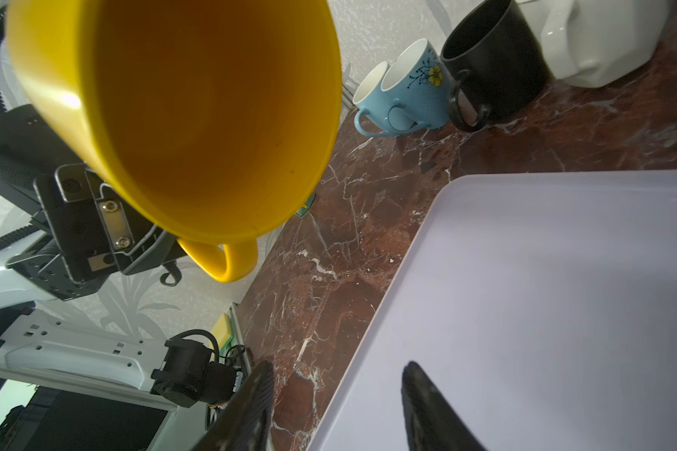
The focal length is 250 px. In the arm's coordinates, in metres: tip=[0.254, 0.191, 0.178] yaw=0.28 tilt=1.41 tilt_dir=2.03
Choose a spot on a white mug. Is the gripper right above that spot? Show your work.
White mug: pixel (597, 38)
Going straight down, the gripper lands at: (516, 446)
Error right in the image ~ 0.202 m
Error up in the image ~ 0.207 m
Image right, in the arm's axes = (cos(yaw), sin(yaw)) = (cos(0.28), sin(0.28)) = (0.961, 0.276)
Image up, in the arm's axes = (-sin(yaw), cos(yaw)) = (-0.276, 0.961)
Move = error right * image right + error up * image up = 0.202 * (0.961, 0.276) + 0.207 * (-0.276, 0.961) = (0.137, 0.255) m
New position = tip + move = (0.254, 0.191) + (0.137, 0.255) = (0.391, 0.446) m
Length of the move = sqrt(0.137**2 + 0.255**2) = 0.289 m
Lined up (within 0.02 m)? 0.289 >= 0.02, so no
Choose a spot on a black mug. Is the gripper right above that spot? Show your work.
Black mug: pixel (492, 58)
Going straight down, the gripper lands at: (516, 446)
Error right in the image ~ 0.155 m, ignoring height (the point only appears left of the landing spot because of the viewpoint)
Error up in the image ~ 0.273 m
Image right, in the arm's axes = (cos(yaw), sin(yaw)) = (cos(0.28), sin(0.28)) = (0.961, 0.276)
Image up, in the arm's axes = (-sin(yaw), cos(yaw)) = (-0.276, 0.961)
Move = error right * image right + error up * image up = 0.155 * (0.961, 0.276) + 0.273 * (-0.276, 0.961) = (0.074, 0.305) m
New position = tip + move = (0.254, 0.191) + (0.074, 0.305) = (0.328, 0.496) m
Length of the move = sqrt(0.074**2 + 0.305**2) = 0.314 m
Lined up (within 0.02 m)? 0.314 >= 0.02, so no
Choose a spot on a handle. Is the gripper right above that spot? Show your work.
Handle: pixel (484, 110)
Going straight down, the gripper lands at: (516, 446)
Error right in the image ~ 0.129 m, ignoring height (the point only appears left of the landing spot because of the viewpoint)
Error up in the image ~ 0.285 m
Image right, in the arm's axes = (cos(yaw), sin(yaw)) = (cos(0.28), sin(0.28)) = (0.961, 0.276)
Image up, in the arm's axes = (-sin(yaw), cos(yaw)) = (-0.276, 0.961)
Move = error right * image right + error up * image up = 0.129 * (0.961, 0.276) + 0.285 * (-0.276, 0.961) = (0.045, 0.309) m
New position = tip + move = (0.254, 0.191) + (0.045, 0.309) = (0.299, 0.500) m
Length of the move = sqrt(0.045**2 + 0.309**2) = 0.312 m
Lined up (within 0.02 m)? 0.312 >= 0.02, so no
